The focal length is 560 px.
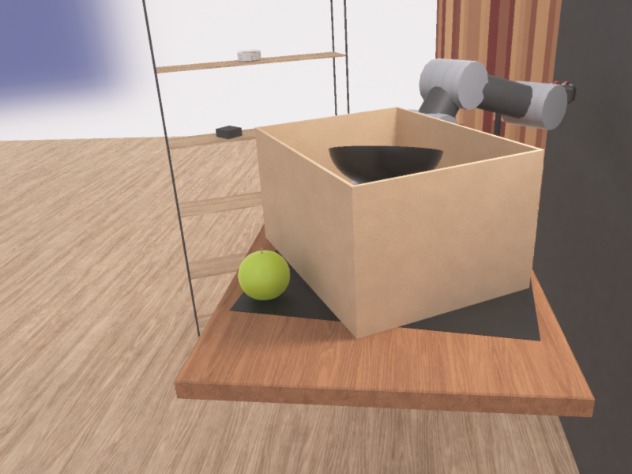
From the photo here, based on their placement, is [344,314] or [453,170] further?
[344,314]

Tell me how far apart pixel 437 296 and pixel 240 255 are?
1.633 metres

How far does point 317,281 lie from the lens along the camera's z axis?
2.861 ft

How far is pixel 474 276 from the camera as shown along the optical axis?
2.675 ft

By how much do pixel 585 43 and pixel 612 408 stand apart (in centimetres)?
94.5

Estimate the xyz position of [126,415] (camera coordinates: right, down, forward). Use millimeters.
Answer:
(-637, 600, 1876)

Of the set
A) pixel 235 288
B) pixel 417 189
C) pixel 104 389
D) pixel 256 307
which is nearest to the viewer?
pixel 417 189

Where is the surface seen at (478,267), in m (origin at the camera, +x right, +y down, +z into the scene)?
(0.236, 0.044, 0.812)

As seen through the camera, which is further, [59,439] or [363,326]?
[59,439]

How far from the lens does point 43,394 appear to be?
2.004 m

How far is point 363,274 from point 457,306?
180 millimetres

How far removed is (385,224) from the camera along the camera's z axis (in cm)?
72.1

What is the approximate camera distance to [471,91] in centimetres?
114.8

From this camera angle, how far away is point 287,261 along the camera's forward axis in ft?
3.300

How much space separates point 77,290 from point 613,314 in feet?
7.667

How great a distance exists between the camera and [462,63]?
1133 mm

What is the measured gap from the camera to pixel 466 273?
80.8 cm
